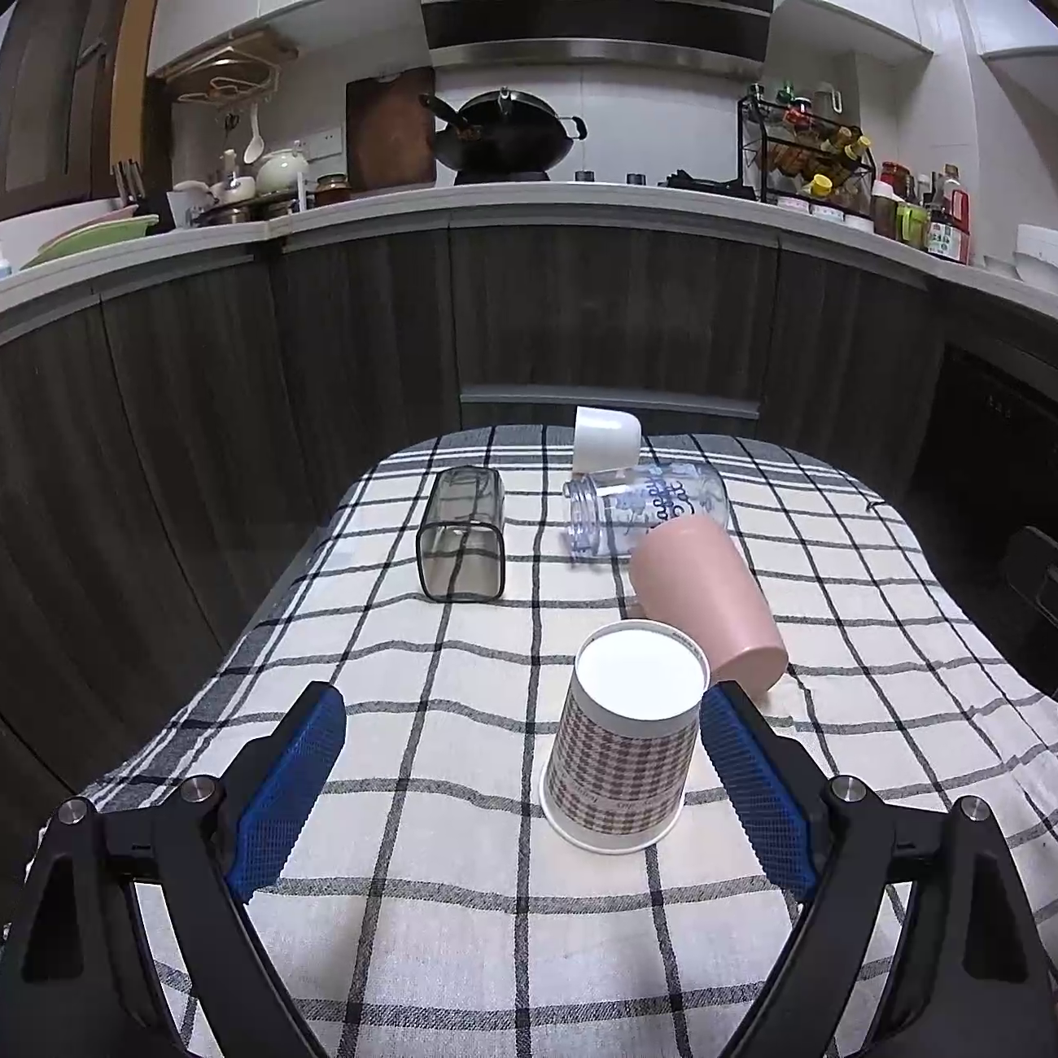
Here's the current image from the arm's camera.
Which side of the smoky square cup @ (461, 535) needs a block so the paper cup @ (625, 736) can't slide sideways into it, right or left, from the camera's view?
Right
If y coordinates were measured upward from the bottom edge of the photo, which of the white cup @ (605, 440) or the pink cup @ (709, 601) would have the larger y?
The white cup
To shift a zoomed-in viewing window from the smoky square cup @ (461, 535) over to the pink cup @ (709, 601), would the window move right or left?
Right
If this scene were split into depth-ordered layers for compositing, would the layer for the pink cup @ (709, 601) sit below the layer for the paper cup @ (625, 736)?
Yes
